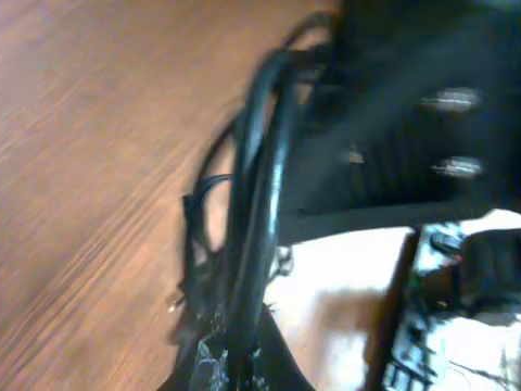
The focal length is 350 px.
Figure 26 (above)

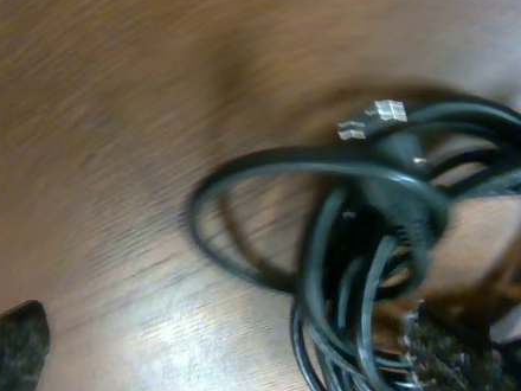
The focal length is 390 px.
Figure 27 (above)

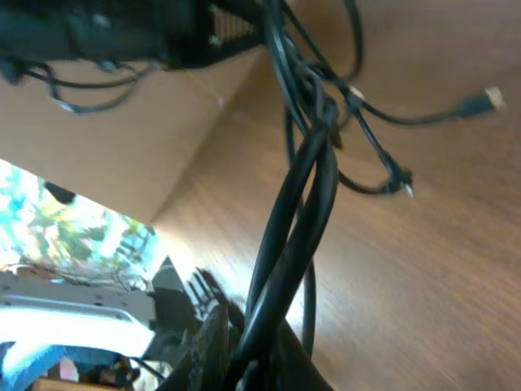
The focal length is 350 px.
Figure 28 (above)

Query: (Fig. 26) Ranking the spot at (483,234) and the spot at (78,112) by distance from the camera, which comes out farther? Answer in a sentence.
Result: Of the spot at (483,234) and the spot at (78,112), the camera is farther from the spot at (78,112).
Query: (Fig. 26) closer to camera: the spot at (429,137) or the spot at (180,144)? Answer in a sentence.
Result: Of the spot at (429,137) and the spot at (180,144), the shallower in depth is the spot at (429,137).
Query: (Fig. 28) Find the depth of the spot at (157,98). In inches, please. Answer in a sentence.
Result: From the look of it, the spot at (157,98) is 34.7 in from the camera.
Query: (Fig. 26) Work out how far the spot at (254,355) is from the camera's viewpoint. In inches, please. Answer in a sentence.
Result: From where the picture was taken, the spot at (254,355) is about 2.6 in away.
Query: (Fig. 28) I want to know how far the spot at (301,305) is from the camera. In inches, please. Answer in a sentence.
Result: Relative to the camera, the spot at (301,305) sits at a depth of 19.2 in.
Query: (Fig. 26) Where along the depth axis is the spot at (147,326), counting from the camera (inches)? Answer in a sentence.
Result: In camera coordinates, the spot at (147,326) has a depth of 14.2 in.
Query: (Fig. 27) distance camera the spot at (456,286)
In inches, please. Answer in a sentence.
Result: The spot at (456,286) appears at a camera distance of 6.5 in.
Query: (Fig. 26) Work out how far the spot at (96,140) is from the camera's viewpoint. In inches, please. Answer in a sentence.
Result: In camera coordinates, the spot at (96,140) has a depth of 16.8 in.
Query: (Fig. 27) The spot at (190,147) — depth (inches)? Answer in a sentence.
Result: The distance from the camera to the spot at (190,147) is 5.5 in.
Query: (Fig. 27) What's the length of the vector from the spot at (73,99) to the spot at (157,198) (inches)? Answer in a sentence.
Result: Taking depth into account, the spot at (73,99) and the spot at (157,198) are 1.9 in apart.
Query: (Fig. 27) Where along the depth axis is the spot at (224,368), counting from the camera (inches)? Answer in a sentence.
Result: Along the camera's viewing axis, the spot at (224,368) is 7.5 in out.
